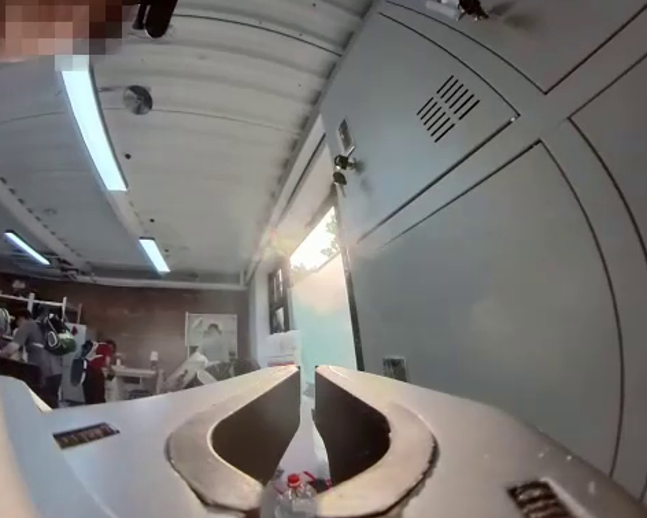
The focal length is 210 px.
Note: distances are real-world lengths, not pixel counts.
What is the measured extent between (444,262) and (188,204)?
2.669 m

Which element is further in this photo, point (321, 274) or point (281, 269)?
point (281, 269)

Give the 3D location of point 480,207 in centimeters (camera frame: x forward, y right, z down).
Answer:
(16.2, 14.2, -4.7)

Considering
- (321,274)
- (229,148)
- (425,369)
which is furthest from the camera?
(321,274)

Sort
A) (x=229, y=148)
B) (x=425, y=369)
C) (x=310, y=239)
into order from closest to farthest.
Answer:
(x=425, y=369) → (x=229, y=148) → (x=310, y=239)

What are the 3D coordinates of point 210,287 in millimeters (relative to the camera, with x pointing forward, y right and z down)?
(3841, -2286, 566)

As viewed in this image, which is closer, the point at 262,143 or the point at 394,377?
the point at 394,377

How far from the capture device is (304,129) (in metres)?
1.533

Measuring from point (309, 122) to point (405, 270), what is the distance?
162.2 centimetres

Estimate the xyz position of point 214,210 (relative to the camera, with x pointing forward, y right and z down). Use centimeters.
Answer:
(232.3, -133.1, -60.4)

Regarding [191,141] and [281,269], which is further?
[281,269]

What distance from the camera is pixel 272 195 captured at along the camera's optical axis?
2.255 meters

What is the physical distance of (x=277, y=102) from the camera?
1.310 m

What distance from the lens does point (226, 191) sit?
6.797 feet

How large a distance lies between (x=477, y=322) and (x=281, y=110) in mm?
1768

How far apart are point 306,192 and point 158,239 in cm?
248.3

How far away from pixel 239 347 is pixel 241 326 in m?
0.411

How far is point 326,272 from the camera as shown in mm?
1983

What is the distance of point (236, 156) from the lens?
170.4 cm

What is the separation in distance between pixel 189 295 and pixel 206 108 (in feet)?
11.926

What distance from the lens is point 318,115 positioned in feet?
4.188

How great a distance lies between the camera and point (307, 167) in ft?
5.619

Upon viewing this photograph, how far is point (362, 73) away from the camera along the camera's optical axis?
13.05 inches
